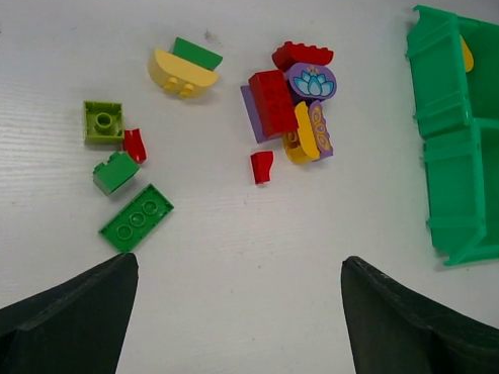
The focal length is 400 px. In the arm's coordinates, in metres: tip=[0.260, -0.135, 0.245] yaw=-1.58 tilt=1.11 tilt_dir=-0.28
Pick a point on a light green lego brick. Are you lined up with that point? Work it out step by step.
Light green lego brick: pixel (103, 116)
Going straight down, the gripper lands at: (124, 273)
Offset right in the picture ~ -0.029 m
Offset up in the picture ~ 0.132 m
Picture right, in the arm's axes = (cos(yaw), sin(yaw)) = (cos(-1.58), sin(-1.58)) = (-0.009, -1.000)
Picture up, in the arm's axes = (-sin(yaw), cos(yaw)) = (1.000, -0.009)
Move = offset right * picture right + offset up * picture up = -0.029 * (-0.009, -1.000) + 0.132 * (1.000, -0.009) = (0.132, 0.028) m
Target = tip + move = (0.260, -0.135) + (0.132, 0.028) = (0.392, -0.107) m
Distance to move = sqrt(0.132**2 + 0.028**2) = 0.135 m
Lined up (within 0.02 m)? 0.135 >= 0.02, so no
